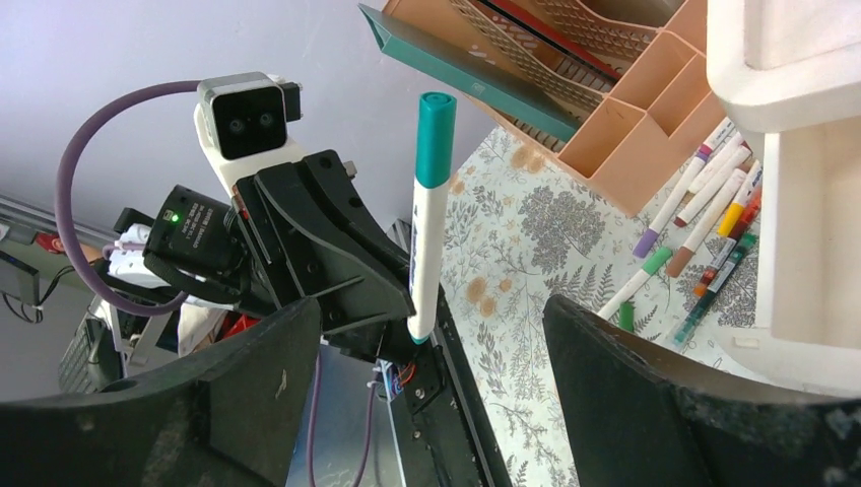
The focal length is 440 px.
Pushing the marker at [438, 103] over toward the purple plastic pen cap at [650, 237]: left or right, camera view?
right
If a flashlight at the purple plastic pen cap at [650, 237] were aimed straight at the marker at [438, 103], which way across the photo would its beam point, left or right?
left
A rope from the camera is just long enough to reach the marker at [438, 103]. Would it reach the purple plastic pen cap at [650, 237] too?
no
